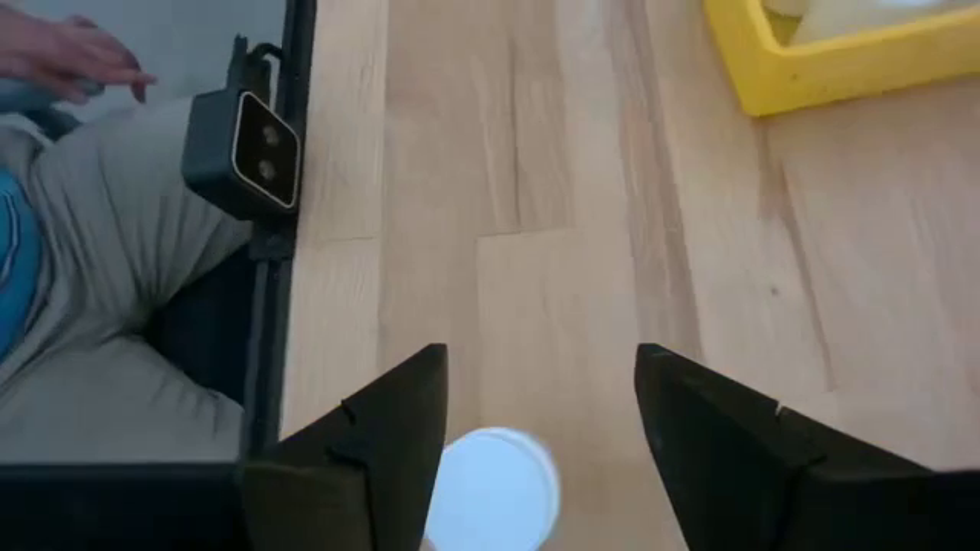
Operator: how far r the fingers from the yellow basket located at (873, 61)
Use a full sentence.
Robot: From the end effector fingertips to the yellow basket it is 19.8cm.
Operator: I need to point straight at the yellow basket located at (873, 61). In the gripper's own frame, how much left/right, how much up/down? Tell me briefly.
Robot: The gripper should go 14.2cm right and 6.7cm up.
